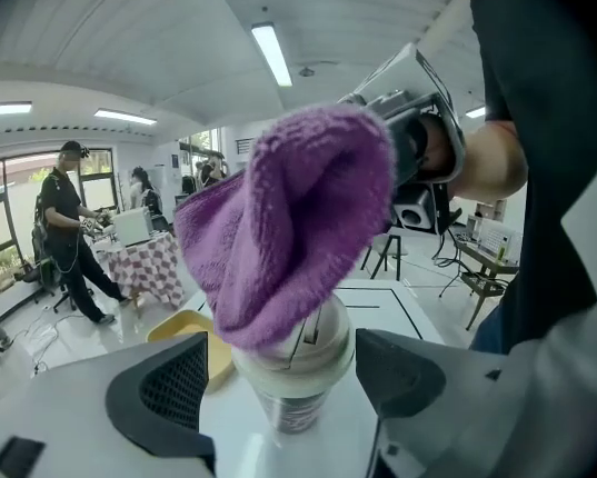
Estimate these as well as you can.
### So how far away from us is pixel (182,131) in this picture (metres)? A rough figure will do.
approximately 3.9 m

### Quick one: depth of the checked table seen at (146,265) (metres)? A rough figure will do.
approximately 1.1 m

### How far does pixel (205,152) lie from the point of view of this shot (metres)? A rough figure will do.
approximately 5.3 m

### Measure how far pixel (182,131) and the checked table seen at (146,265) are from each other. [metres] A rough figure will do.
approximately 4.8 m

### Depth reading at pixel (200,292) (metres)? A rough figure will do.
approximately 0.4 m

